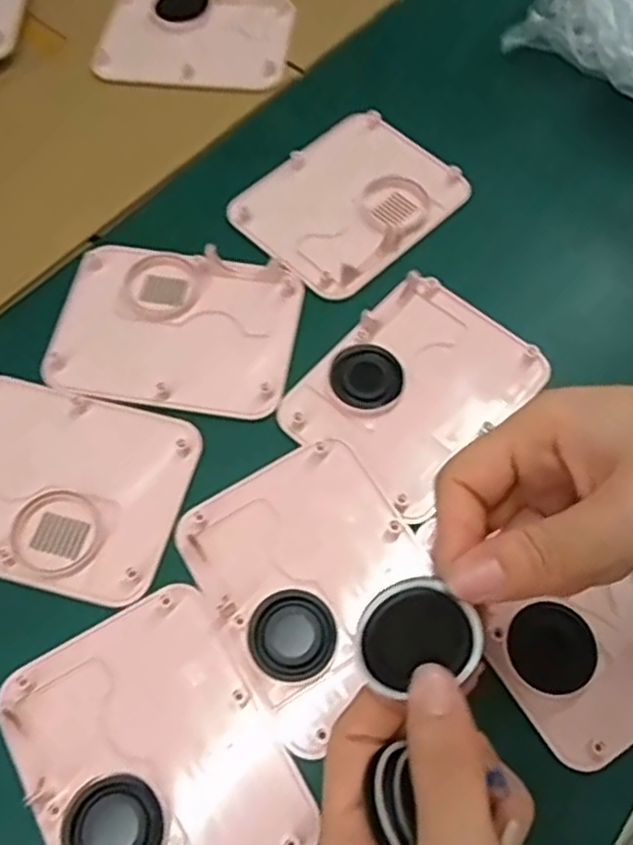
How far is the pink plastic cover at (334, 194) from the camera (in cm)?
42.3
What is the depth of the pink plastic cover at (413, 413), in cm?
36.7
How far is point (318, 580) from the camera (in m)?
0.317
